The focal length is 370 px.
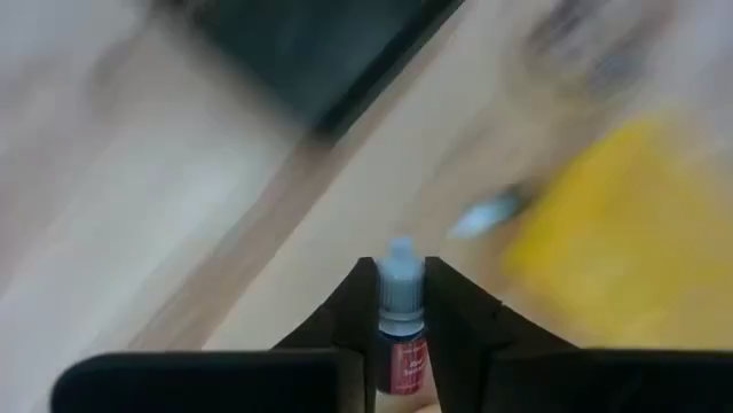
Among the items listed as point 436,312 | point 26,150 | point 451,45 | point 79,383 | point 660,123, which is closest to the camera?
point 79,383

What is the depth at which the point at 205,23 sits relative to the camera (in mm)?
201

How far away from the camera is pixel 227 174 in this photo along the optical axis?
0.204 meters

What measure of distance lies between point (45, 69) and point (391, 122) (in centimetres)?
18.4

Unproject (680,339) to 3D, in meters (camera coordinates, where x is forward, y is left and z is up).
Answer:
(0.267, -0.227, -0.094)

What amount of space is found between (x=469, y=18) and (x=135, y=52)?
8.18 inches

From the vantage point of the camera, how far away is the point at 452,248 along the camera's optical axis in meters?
0.236

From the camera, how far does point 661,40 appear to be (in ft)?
0.988

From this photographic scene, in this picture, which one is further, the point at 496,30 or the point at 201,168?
the point at 496,30

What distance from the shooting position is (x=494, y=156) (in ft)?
0.819

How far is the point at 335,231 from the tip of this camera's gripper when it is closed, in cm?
11.2

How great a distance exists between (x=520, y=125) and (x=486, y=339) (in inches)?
8.99

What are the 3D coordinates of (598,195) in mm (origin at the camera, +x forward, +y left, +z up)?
(266, -166, 10)

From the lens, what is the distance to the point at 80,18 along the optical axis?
0.191 meters

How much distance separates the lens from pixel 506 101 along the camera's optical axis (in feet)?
0.839

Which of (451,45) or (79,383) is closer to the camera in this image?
(79,383)

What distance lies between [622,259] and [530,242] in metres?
0.079

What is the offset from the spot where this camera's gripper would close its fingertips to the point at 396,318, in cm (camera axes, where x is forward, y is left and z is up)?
(-0.8, 0.3, -1.0)

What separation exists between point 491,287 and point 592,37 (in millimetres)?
180

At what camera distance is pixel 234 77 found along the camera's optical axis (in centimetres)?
20.8

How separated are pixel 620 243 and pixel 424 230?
15.4 centimetres

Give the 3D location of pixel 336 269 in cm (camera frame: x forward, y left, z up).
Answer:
(21.5, 1.9, -3.4)

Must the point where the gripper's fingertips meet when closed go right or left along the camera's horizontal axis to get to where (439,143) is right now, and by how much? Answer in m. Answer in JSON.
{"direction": "right", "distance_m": 0.035}

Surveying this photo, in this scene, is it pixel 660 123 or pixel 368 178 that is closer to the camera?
pixel 368 178

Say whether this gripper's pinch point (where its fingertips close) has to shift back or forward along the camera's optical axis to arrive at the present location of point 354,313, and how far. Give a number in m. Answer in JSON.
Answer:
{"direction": "back", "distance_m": 0.039}

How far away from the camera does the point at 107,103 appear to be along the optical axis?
0.626ft

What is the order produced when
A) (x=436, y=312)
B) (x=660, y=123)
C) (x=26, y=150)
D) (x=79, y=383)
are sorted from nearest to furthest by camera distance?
(x=79, y=383) < (x=436, y=312) < (x=26, y=150) < (x=660, y=123)
